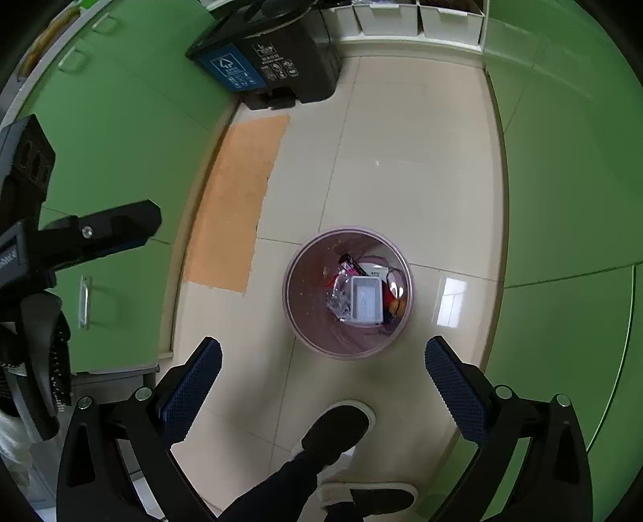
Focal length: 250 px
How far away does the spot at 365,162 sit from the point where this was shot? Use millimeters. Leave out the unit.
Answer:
610
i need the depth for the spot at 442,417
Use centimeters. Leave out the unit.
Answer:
47.4
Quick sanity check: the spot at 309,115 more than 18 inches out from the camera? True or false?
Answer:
true
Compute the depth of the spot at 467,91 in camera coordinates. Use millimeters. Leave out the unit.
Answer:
525
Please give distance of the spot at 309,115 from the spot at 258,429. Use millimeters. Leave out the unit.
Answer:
1008
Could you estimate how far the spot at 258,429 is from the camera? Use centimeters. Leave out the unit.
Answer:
62.3
